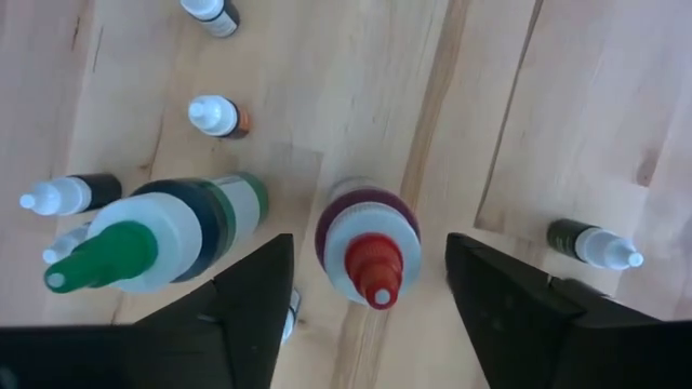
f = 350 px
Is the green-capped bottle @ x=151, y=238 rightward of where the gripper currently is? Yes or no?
no
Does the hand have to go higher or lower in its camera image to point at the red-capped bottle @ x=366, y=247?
up
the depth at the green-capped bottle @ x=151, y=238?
about 4in
